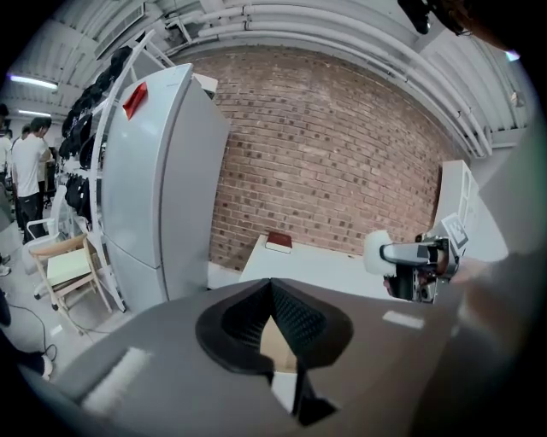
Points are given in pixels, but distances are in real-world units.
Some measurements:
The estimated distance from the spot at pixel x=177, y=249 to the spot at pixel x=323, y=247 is 1.011 m.
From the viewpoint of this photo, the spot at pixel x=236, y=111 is 0.848 m away.
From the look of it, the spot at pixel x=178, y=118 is 0.365 m from the camera.
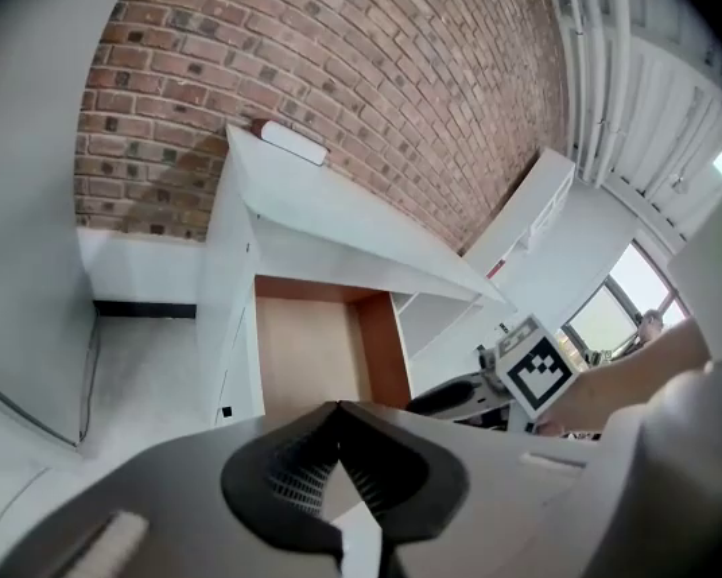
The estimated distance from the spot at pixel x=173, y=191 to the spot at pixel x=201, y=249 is 0.215 m.
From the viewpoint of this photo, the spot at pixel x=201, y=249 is 0.574 m away.
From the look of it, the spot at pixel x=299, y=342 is 0.336 m from the camera.
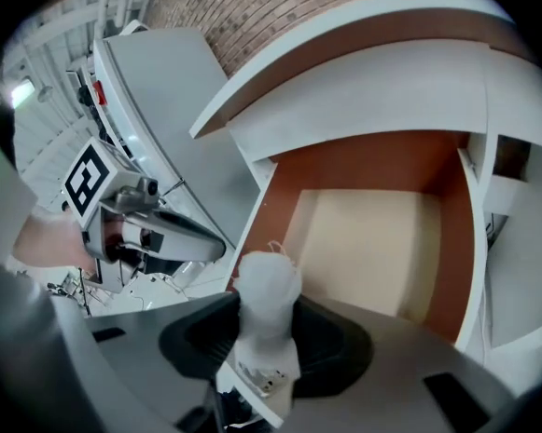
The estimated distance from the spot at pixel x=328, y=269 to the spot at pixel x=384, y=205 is 0.145 m.
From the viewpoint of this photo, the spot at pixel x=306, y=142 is 0.159 m away.
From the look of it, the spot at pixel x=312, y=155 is 0.219 m from the camera.
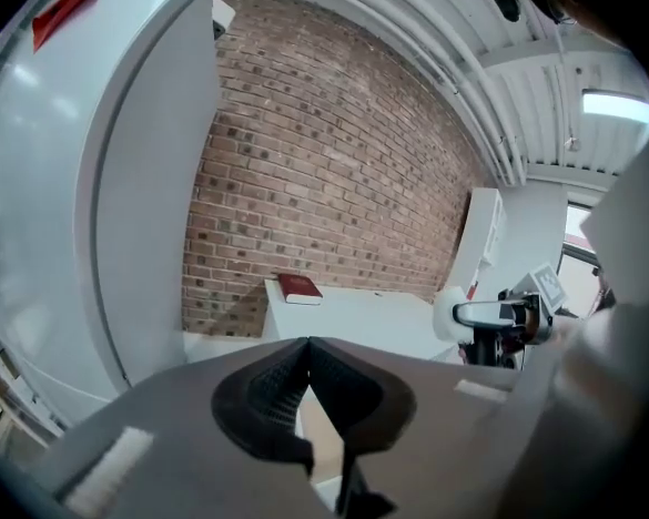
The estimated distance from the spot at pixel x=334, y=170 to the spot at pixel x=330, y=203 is 0.177 m.
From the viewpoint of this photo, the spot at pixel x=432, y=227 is 1.310 m away.
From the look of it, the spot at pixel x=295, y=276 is 0.863 m from the camera.
